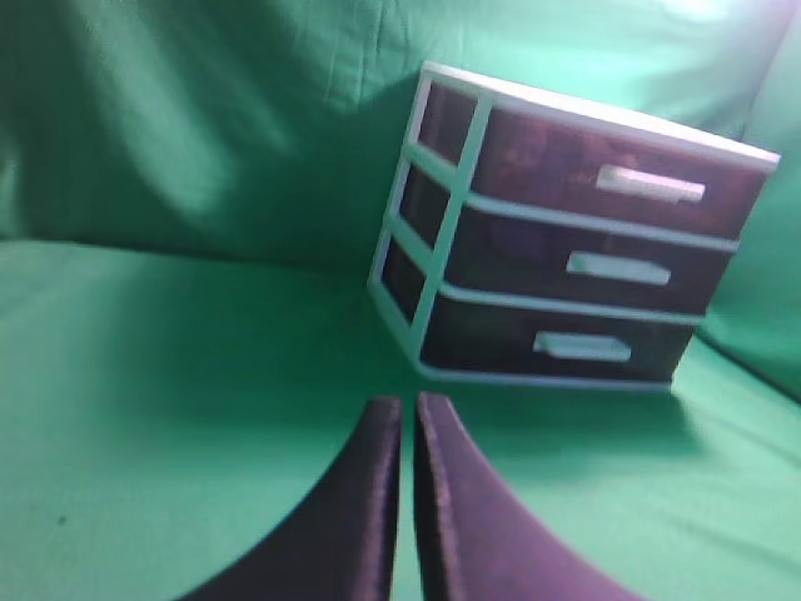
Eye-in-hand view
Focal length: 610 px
Input: I'm curious how wide the drawer @ (538,157) is.
Output: 7.8 centimetres or so.
